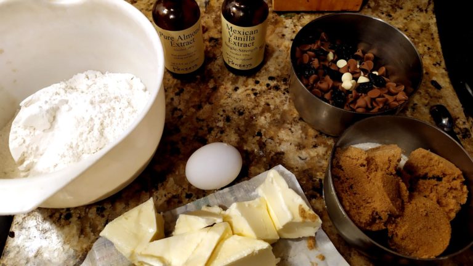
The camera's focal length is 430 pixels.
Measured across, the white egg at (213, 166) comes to 1.6 inches.
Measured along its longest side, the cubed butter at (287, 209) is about 2.4 inches.
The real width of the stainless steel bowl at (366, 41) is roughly 4.9 inches.
